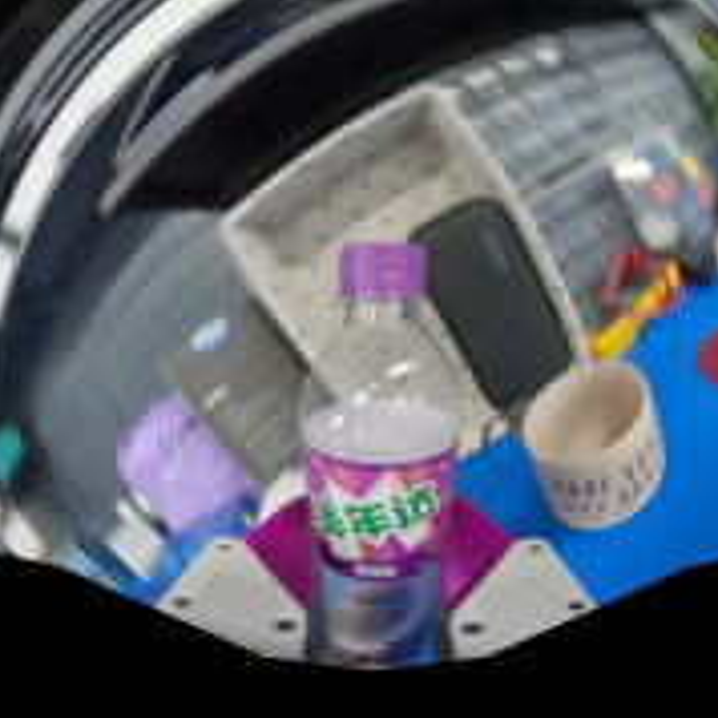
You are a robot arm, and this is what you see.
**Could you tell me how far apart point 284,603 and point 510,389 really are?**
About 32.5 centimetres.

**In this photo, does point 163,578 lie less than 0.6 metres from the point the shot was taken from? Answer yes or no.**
yes

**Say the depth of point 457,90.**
That's 31.6 centimetres.

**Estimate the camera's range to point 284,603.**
Point 284,603 sits about 7.1 centimetres away.

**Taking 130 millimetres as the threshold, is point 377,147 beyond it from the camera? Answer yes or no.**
yes

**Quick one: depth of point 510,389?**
34.3 centimetres, roughly.

